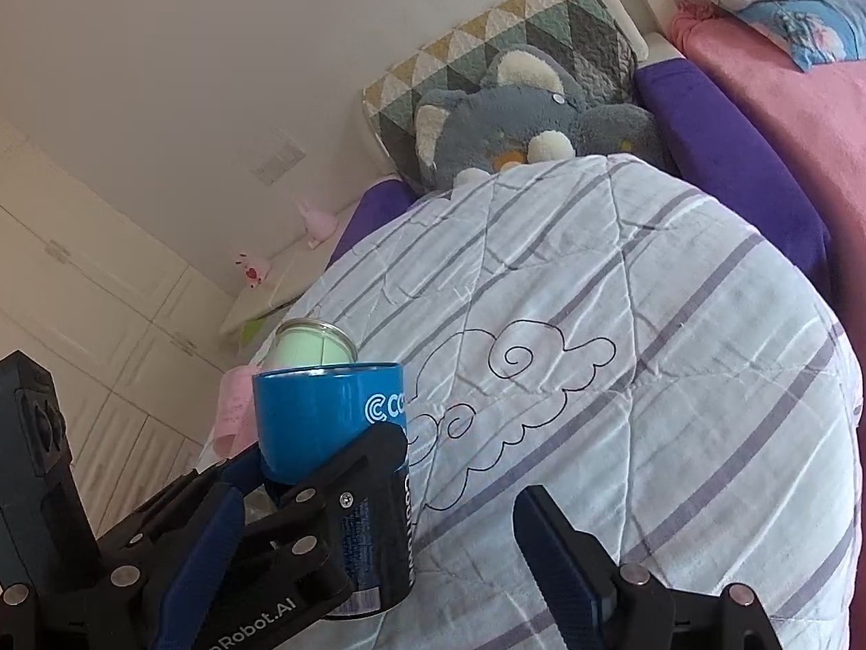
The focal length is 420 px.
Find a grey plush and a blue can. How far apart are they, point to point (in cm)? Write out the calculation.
Grey plush: at (492, 121), depth ≈ 67.3 cm
Blue can: at (310, 410), depth ≈ 14.8 cm
Offset in the image plane ≈ 56.4 cm
Depth offset = 67.3 − 14.8 = 52.5 cm
Straight-line distance = √(offset in the image plane² + depth offset²) = √(56.4² + 52.5²) = 77.1 cm
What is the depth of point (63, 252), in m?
1.510
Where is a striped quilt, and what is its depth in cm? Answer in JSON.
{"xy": [594, 334], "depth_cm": 18.9}
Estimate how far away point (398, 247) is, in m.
0.391
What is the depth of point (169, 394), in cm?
186.1
